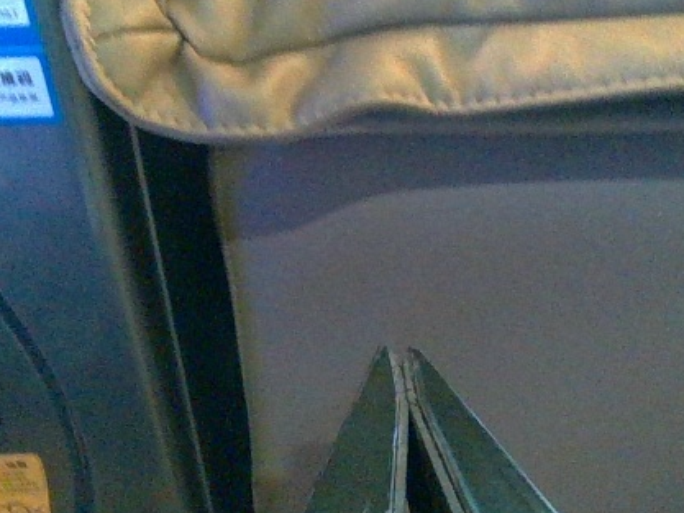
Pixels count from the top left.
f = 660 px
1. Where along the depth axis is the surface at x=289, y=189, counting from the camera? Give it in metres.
about 0.246 m
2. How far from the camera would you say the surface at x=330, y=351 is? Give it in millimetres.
about 293 mm
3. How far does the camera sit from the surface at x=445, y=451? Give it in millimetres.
about 76 mm
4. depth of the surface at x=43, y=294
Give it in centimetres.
about 25.2 cm
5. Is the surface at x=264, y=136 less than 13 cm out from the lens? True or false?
false
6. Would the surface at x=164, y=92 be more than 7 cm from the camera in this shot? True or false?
true
